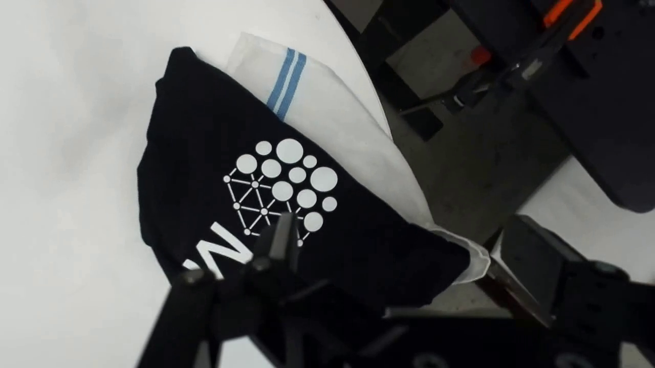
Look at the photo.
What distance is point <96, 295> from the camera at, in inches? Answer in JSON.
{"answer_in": 18}
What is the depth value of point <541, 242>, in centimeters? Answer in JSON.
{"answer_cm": 13}
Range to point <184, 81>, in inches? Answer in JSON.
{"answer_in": 16}
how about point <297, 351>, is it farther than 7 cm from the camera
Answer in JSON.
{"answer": true}
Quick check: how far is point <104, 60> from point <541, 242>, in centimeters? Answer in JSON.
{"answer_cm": 48}
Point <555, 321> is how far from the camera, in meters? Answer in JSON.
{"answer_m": 0.09}
